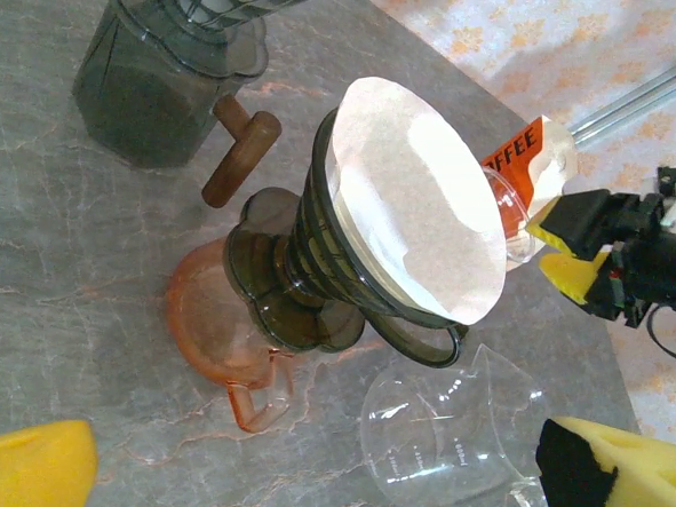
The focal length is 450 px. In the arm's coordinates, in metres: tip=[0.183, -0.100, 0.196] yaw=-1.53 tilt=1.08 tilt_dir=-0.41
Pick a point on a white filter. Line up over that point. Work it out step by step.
White filter: at (419, 216)
Going straight down, the gripper lands at: (88, 476)
Offset right in the picture ≈ 0.064 m
Offset up in the picture ≈ 0.089 m
Picture right, in the arm's axes = (cos(yaw), sin(yaw)) = (cos(-1.53), sin(-1.53)) = (0.041, -0.999)
Picture up, in the arm's axes = (-sin(yaw), cos(yaw)) = (0.999, 0.041)
Move = offset right × picture right + offset up × picture up = 0.064 × (0.041, -0.999) + 0.089 × (0.999, 0.041) = (0.092, -0.060) m
Target = tip + move = (0.183, -0.100) + (0.092, -0.060) = (0.275, -0.160) m
Distance to move = √(0.092² + (-0.060)²) = 0.110 m
Lined up to begin with (within 0.02 m)? 0.110 ≥ 0.02, so no
